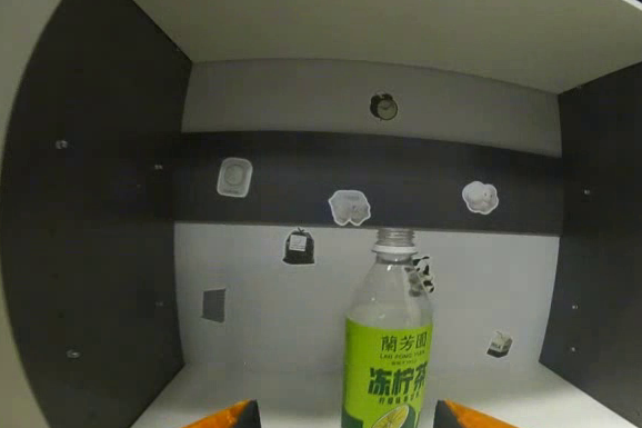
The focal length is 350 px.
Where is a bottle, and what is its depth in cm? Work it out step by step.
Location: (391, 315)
Edges: (345, 346), (429, 350)
Size in pixels = sqrt((429 - 345)^2 + (350 - 346)^2) = 84 px
Physical size ≈ 5.7 cm
Depth = focal length * physical size / size in pixels = 350 * 5.7 / 84 = 23.8 cm
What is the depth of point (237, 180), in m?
0.374
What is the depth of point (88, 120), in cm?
18.9
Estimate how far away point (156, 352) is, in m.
0.324
